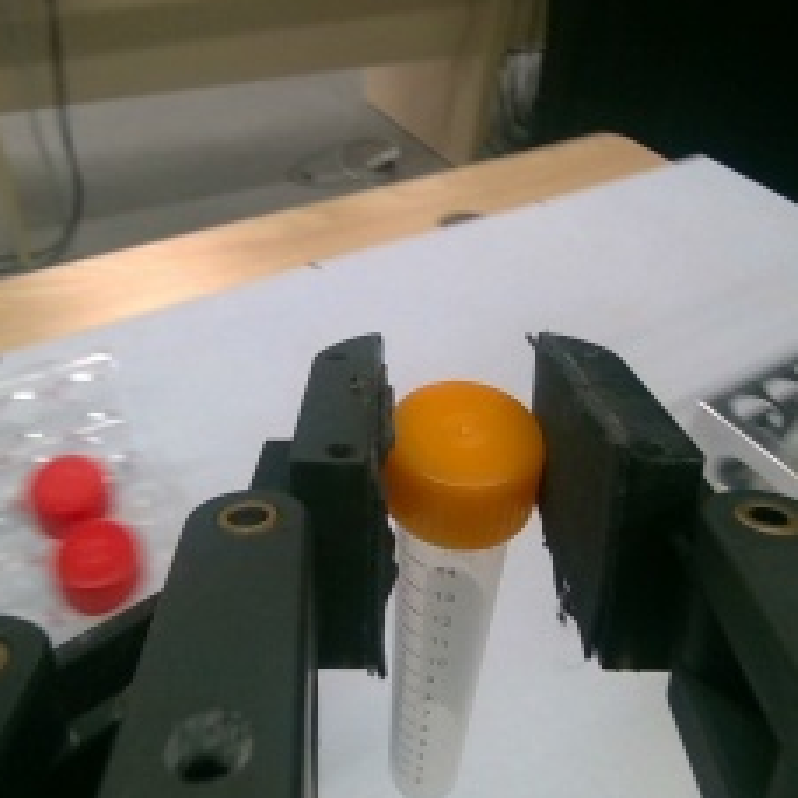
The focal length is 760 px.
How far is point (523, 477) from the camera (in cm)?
9.9
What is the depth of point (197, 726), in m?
0.05
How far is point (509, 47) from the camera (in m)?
1.79
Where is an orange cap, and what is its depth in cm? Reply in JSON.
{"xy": [467, 460], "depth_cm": 9.9}
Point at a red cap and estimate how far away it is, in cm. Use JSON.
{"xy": [99, 565], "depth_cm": 17.7}
